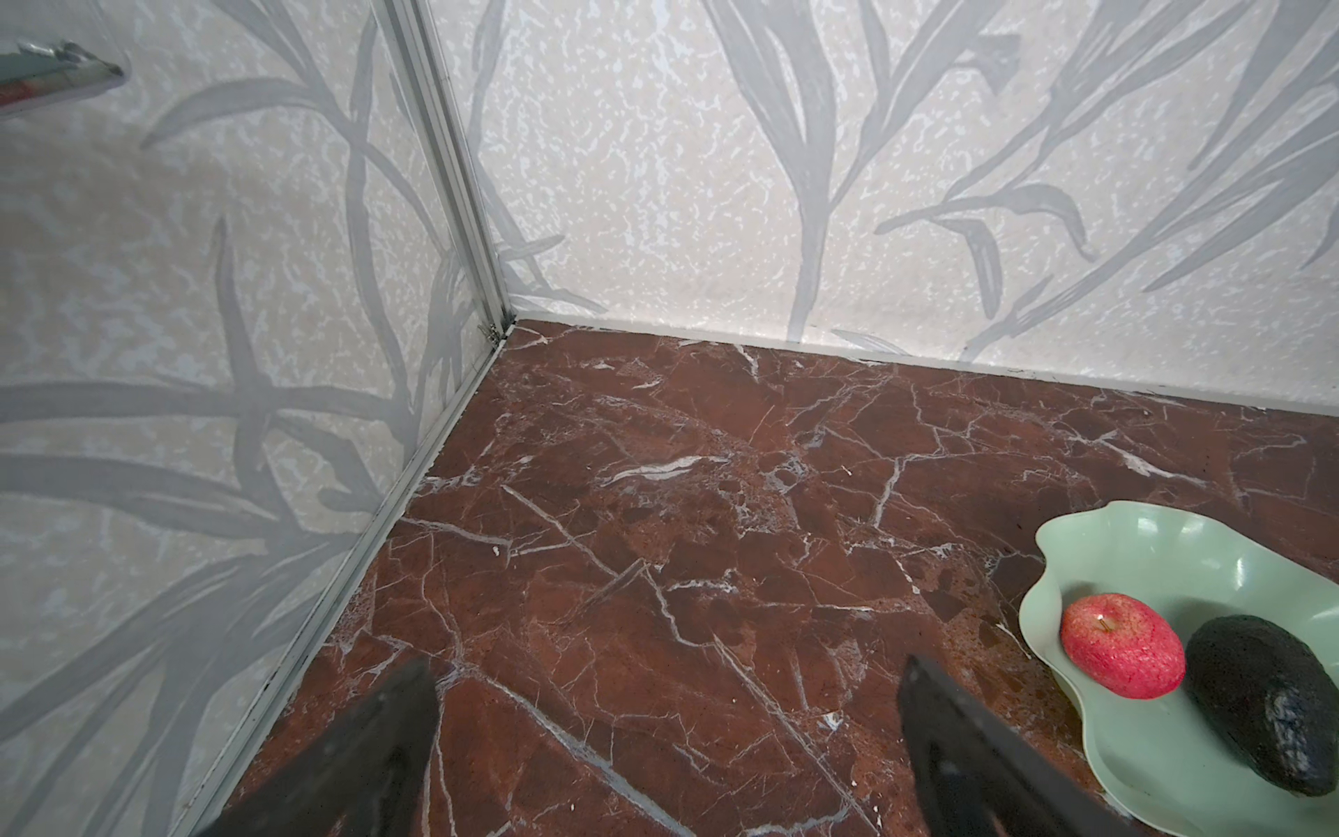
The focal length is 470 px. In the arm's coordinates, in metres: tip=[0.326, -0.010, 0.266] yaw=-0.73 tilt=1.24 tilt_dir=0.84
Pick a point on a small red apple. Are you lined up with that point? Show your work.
Small red apple: pixel (1123, 643)
Where the gripper would land if it went straight down: (663, 831)
Error right in the picture: about 0.295 m
Error up in the picture: about 0.079 m
Picture right, in the arm's axes = (cos(yaw), sin(yaw)) = (cos(-0.73), sin(-0.73)) = (0.745, -0.667)
Picture up, in the arm's axes = (-sin(yaw), cos(yaw)) = (0.667, 0.745)
Move = error right * picture right + error up * picture up = 0.295 * (0.745, -0.667) + 0.079 * (0.667, 0.745) = (0.272, -0.138) m
New position = tip + move = (0.326, -0.010) + (0.272, -0.138) = (0.598, -0.148) m
Distance to move = sqrt(0.272^2 + (-0.138)^2) = 0.305 m
Lined up (within 0.02 m)? 0.305 >= 0.02, so no
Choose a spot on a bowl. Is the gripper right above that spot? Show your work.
Bowl: pixel (1155, 553)
Where the gripper would land if it went straight down: (663, 831)
Error right in the picture: about 0.365 m
Error up in the picture: about 0.140 m
Picture right, in the arm's axes = (cos(yaw), sin(yaw)) = (cos(-0.73), sin(-0.73)) = (0.745, -0.667)
Picture up, in the arm's axes = (-sin(yaw), cos(yaw)) = (0.667, 0.745)
Move = error right * picture right + error up * picture up = 0.365 * (0.745, -0.667) + 0.140 * (0.667, 0.745) = (0.365, -0.139) m
New position = tip + move = (0.326, -0.010) + (0.365, -0.139) = (0.691, -0.149) m
Distance to move = sqrt(0.365^2 + (-0.139)^2) = 0.391 m
Lined up (within 0.02 m)? 0.391 >= 0.02, so no
